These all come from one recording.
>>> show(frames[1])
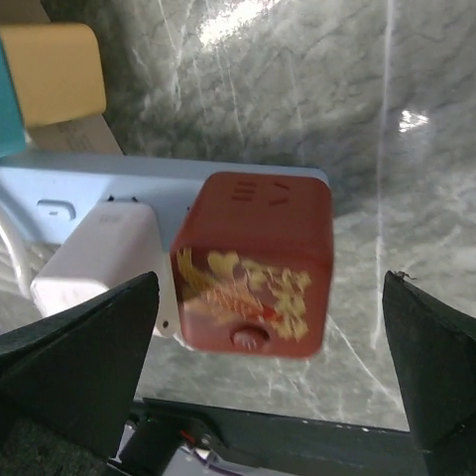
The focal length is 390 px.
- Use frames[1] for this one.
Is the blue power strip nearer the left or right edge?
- Left.
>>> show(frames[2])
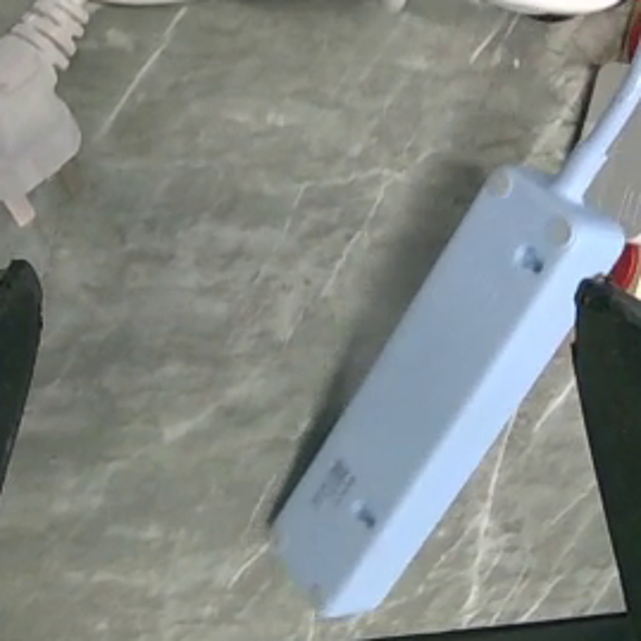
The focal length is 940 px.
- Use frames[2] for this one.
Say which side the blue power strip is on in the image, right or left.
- Right.
